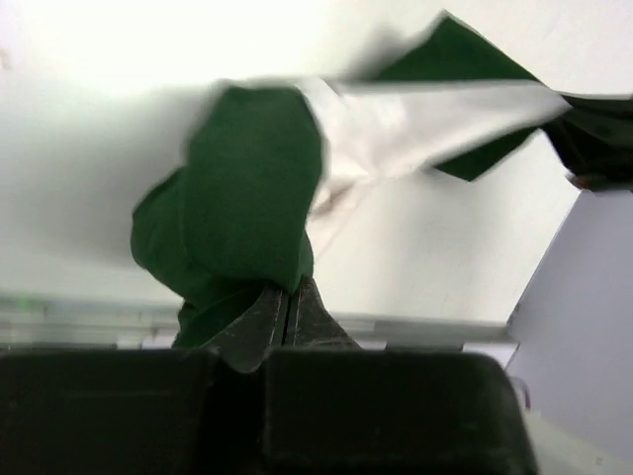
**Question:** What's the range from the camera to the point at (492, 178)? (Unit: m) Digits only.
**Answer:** 0.590

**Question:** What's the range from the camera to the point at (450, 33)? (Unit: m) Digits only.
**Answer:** 0.363

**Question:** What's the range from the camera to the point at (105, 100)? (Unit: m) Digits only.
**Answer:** 0.332

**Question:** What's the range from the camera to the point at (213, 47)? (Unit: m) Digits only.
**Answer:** 0.351

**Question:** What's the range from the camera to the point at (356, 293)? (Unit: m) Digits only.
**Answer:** 0.568

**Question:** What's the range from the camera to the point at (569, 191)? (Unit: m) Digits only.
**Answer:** 0.695

